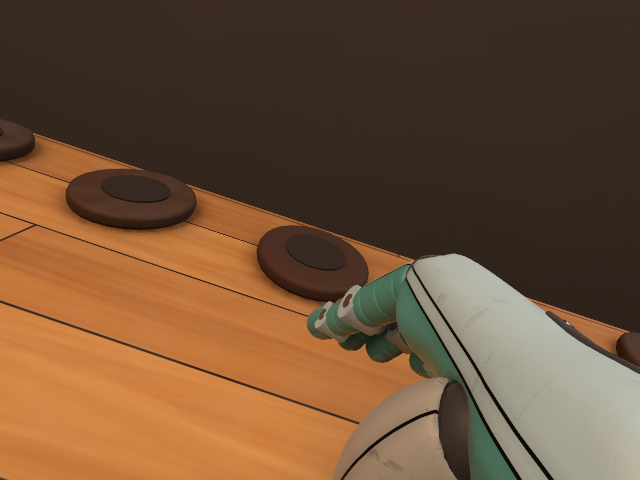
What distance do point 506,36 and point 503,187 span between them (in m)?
0.249

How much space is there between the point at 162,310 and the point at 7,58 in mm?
768

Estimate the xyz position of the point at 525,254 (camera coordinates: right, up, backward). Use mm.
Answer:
(389, -27, -818)

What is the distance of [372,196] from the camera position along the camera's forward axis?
818 millimetres

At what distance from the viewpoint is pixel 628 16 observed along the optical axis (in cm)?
66.3

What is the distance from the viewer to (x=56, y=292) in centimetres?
33.3

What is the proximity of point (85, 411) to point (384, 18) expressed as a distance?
2.276ft

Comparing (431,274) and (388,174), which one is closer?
(431,274)

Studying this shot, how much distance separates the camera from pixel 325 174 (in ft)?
2.672

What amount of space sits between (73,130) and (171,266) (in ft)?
1.984

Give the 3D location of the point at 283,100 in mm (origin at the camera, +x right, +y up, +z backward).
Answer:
(-66, 250, -776)

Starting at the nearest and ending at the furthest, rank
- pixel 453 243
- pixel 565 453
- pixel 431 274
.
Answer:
pixel 565 453
pixel 431 274
pixel 453 243

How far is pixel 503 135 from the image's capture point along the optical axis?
2.454ft

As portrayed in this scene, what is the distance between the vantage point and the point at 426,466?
88mm

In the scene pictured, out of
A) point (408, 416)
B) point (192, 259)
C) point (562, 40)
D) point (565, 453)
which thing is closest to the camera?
point (565, 453)

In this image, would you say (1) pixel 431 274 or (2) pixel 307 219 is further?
(2) pixel 307 219

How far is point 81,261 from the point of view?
37.9 centimetres

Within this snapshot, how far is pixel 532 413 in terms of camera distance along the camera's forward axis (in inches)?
2.91

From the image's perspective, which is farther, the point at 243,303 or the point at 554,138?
the point at 554,138

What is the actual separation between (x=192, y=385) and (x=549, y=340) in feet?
0.831

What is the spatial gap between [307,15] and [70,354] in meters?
0.644

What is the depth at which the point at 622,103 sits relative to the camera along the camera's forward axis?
0.706 meters

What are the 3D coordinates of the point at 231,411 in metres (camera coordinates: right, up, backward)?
(-0.057, -0.111, -0.280)
